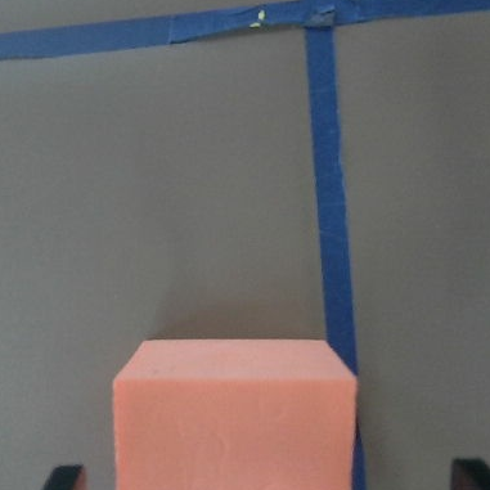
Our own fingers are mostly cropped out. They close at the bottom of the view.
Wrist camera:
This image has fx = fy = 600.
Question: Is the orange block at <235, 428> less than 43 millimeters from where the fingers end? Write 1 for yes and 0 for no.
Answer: 1

